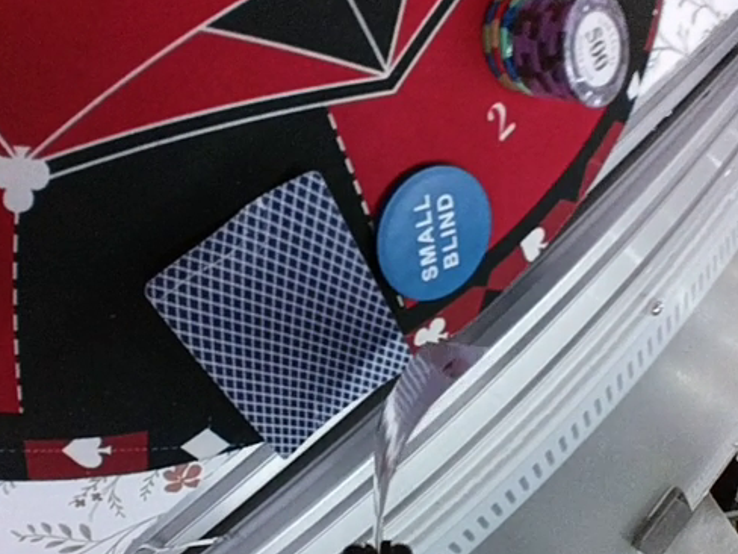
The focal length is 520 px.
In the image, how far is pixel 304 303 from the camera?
0.158 metres

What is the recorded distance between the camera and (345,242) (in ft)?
0.517

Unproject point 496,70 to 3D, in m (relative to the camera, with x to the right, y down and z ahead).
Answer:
(0.045, -0.073, 0.168)

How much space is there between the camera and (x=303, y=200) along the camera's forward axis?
0.482 ft

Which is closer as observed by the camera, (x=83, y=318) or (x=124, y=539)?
(x=83, y=318)

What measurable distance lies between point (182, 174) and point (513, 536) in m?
0.292

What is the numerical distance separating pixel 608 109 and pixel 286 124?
14.8 cm

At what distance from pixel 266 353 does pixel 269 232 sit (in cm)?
3.8

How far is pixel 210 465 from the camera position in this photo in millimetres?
170

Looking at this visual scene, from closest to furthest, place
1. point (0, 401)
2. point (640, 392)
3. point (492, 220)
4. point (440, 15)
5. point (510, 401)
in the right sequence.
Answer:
1. point (0, 401)
2. point (440, 15)
3. point (492, 220)
4. point (510, 401)
5. point (640, 392)

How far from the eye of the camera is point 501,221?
0.642 feet

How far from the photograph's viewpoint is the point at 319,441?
8.44 inches

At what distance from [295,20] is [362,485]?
0.597ft

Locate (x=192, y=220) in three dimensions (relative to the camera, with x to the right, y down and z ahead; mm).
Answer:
(-50, -16, 139)

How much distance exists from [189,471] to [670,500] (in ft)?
1.597

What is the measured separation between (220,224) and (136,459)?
8.4 cm

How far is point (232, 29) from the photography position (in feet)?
0.415

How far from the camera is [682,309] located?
306 mm

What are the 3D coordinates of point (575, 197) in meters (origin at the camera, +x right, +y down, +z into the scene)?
(0.091, -0.036, 0.213)

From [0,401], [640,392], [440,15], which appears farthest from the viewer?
[640,392]

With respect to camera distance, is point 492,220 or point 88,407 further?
point 492,220

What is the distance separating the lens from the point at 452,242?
182mm

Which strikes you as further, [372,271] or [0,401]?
[372,271]
